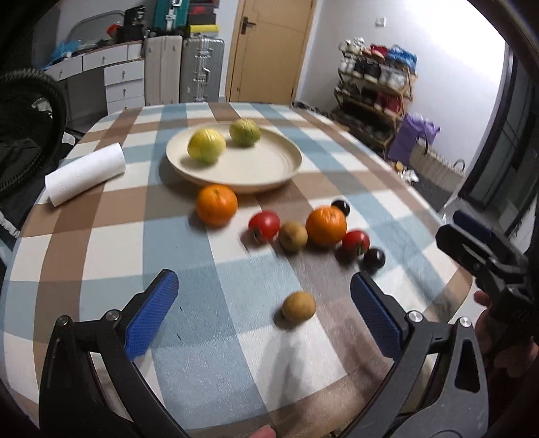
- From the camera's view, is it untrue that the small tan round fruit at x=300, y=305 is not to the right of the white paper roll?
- yes
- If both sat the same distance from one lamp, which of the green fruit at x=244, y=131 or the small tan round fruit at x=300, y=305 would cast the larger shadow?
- the green fruit
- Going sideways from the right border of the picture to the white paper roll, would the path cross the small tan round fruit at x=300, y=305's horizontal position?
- yes
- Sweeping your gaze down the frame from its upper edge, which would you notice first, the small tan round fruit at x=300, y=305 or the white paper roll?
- the white paper roll
